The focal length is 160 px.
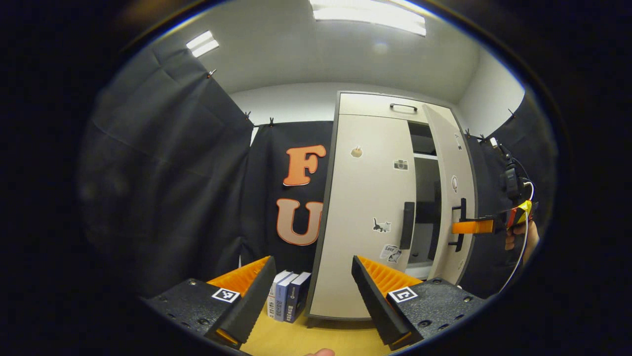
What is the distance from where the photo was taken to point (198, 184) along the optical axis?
63.4 cm

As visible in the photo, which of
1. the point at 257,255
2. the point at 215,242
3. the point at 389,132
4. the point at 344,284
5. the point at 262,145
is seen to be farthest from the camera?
the point at 262,145

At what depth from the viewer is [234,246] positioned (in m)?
0.828

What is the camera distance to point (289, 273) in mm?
491

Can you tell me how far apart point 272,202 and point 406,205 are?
821mm

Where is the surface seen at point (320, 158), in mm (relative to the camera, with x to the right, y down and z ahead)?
(32, -156, 1004)

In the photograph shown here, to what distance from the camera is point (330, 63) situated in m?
1.465

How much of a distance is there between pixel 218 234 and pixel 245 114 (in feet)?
3.255

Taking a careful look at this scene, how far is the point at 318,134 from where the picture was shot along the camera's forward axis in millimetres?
1085

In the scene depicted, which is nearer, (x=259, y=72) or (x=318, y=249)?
(x=318, y=249)

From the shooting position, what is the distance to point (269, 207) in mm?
979

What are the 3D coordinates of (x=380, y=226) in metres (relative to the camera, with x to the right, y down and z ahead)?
(0.171, 0.135, 0.371)

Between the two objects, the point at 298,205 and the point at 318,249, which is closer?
the point at 318,249

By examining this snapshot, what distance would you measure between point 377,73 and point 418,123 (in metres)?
1.751

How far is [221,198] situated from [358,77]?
2208mm

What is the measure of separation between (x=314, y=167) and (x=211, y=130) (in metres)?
0.683

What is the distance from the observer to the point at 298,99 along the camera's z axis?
173.8 centimetres

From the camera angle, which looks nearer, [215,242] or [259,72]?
[215,242]

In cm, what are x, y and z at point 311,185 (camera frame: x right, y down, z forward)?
(-2.1, 3.6, 95.4)

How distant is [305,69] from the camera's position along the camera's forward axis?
63.32 inches

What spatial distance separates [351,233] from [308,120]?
1.083 m

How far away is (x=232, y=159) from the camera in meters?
0.922

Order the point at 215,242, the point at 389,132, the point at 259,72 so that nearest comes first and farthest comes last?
the point at 389,132 → the point at 215,242 → the point at 259,72
